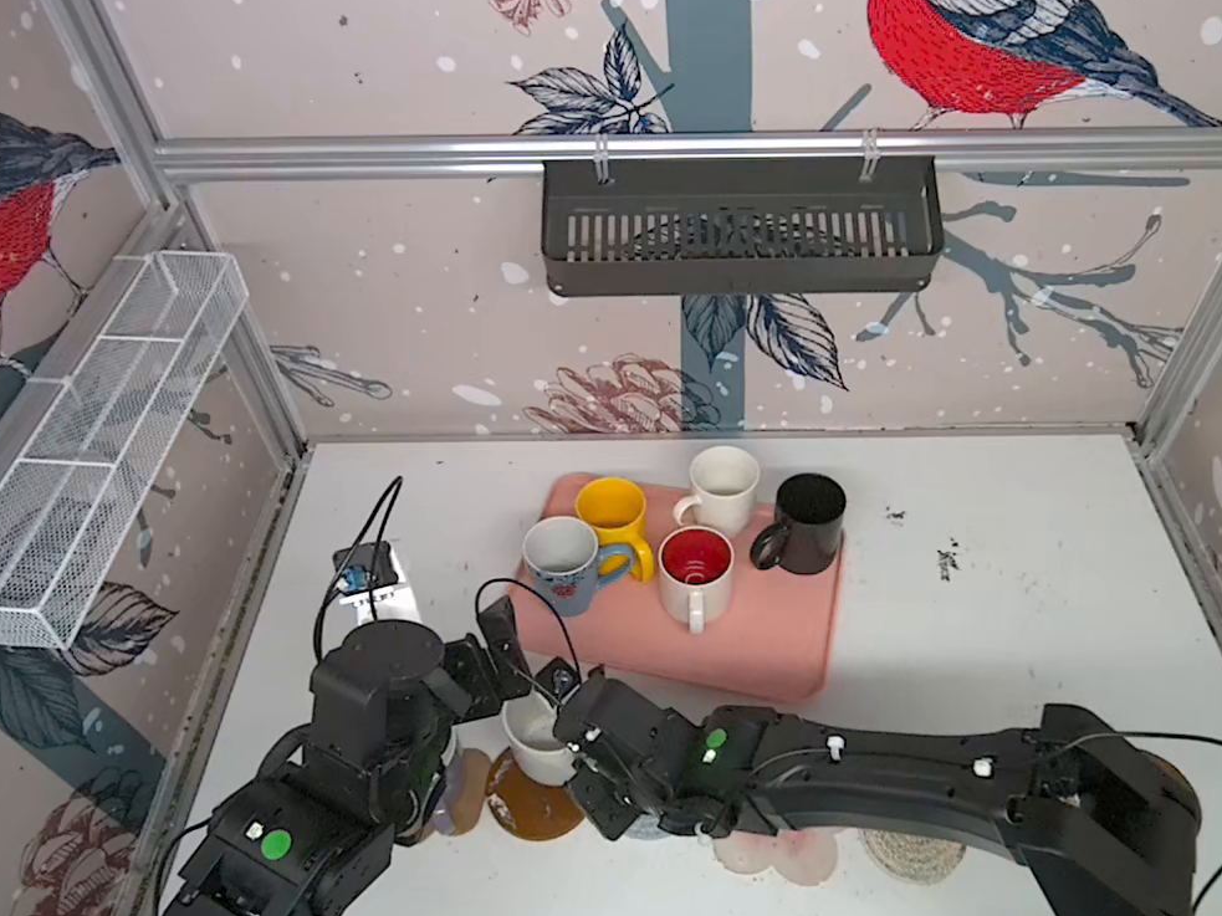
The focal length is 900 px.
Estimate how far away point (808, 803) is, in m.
0.563
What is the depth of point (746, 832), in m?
0.618
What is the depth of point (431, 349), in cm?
117.1
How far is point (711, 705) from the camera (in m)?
0.987
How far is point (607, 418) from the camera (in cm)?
126.1
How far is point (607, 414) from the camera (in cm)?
125.7
